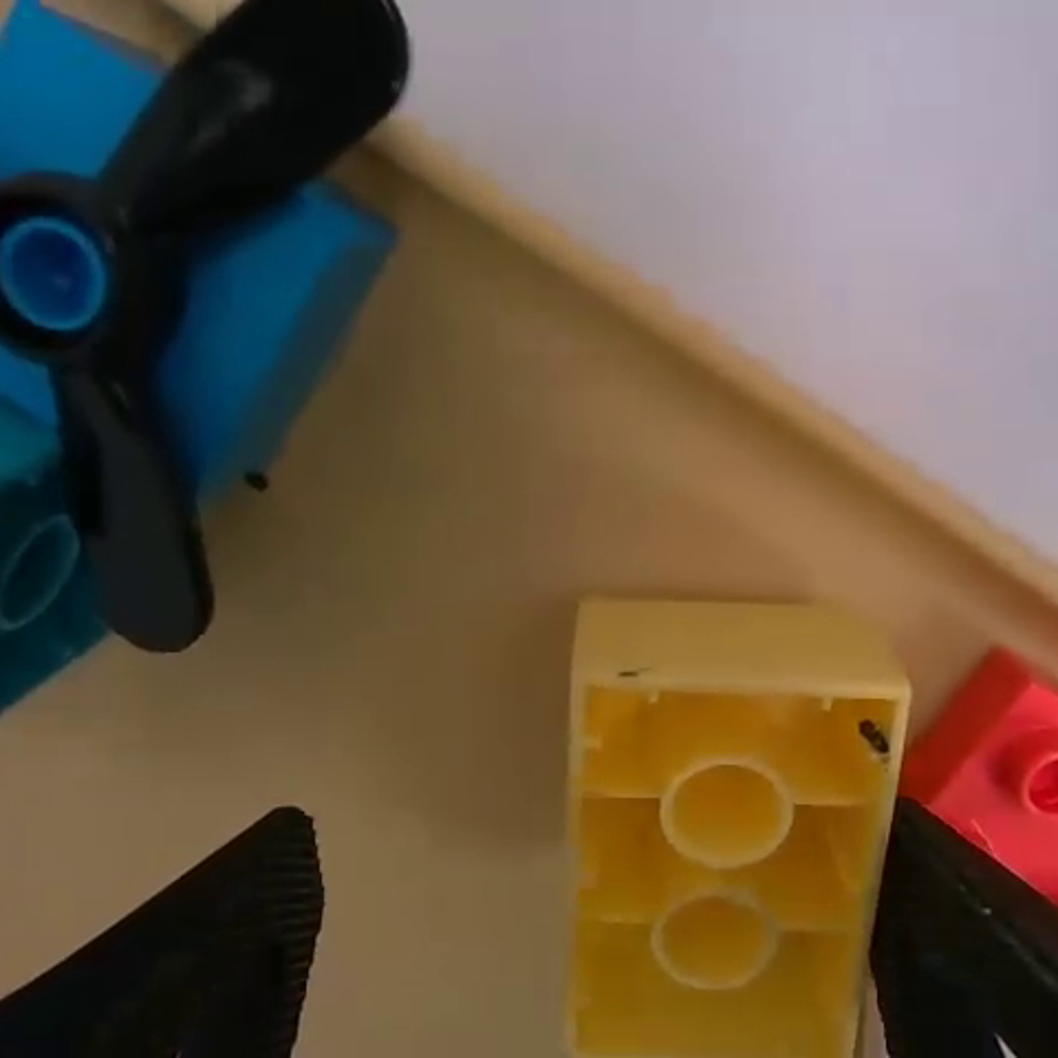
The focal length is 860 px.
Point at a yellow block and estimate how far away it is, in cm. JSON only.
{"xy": [721, 827], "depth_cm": 8.5}
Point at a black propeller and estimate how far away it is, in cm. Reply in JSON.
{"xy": [150, 400], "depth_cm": 7.9}
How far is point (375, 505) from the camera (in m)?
0.103
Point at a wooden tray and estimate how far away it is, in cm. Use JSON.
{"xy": [450, 530], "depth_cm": 10.4}
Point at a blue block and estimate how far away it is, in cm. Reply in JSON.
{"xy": [29, 100], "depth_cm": 7.3}
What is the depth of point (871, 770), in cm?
8.2
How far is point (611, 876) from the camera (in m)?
0.089
